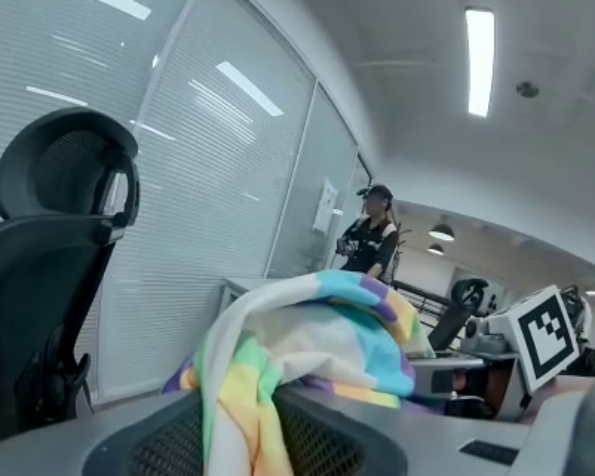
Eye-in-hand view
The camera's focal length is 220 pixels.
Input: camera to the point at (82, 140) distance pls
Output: ~197 mm
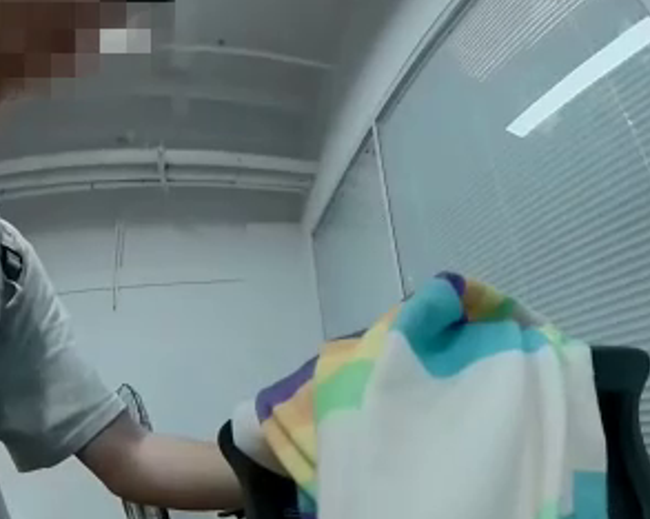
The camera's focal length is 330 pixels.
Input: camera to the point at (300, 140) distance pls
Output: ~2833 mm
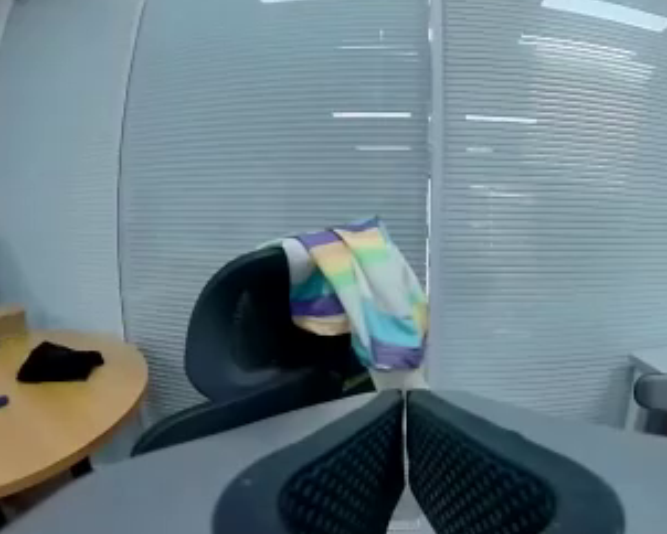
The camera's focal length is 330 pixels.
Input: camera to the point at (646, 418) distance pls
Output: ~736 mm
